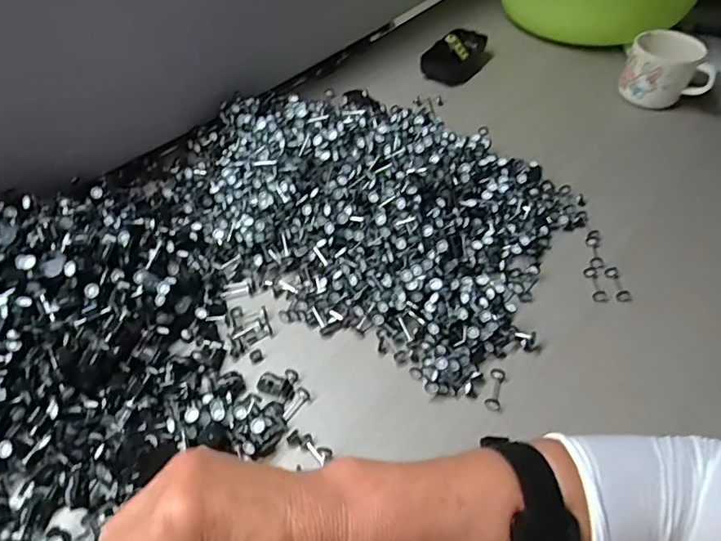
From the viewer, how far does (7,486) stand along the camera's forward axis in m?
0.335

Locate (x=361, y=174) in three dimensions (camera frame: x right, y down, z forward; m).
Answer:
(0.000, -0.083, 0.459)

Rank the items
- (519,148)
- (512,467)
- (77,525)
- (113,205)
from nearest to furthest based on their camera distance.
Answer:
1. (512,467)
2. (77,525)
3. (113,205)
4. (519,148)

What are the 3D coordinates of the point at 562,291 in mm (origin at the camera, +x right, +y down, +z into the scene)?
(170, 18, 462)

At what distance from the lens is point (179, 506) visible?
216mm

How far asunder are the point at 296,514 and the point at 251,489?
2.3cm

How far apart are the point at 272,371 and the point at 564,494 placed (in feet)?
0.719

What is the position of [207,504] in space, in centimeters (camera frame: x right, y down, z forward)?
(-6.5, 9.9, 22.2)

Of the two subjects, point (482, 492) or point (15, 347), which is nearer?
point (482, 492)

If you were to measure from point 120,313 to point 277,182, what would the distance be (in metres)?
0.175

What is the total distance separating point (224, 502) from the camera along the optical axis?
0.226 m

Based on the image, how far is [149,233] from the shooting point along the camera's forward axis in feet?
1.423

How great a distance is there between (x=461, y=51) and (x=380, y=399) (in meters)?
0.487

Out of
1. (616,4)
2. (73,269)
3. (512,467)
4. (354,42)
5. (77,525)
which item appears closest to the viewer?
(512,467)

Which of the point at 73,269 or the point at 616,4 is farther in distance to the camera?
the point at 616,4

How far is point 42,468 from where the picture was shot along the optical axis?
330 mm

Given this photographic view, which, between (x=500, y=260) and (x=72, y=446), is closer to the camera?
(x=72, y=446)

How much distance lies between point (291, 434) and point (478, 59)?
0.537 meters

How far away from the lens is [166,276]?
0.418m

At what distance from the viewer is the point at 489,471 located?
27.1 centimetres

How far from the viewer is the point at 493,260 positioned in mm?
473

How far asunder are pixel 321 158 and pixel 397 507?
316 millimetres

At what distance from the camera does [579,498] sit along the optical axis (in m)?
0.271
